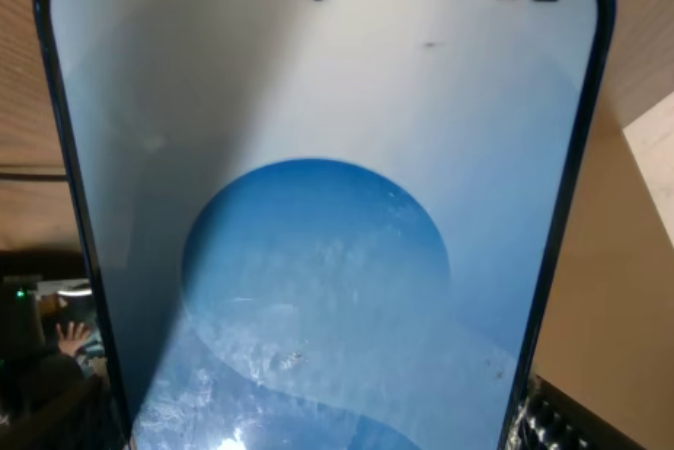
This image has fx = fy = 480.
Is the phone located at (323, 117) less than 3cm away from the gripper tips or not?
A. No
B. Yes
A
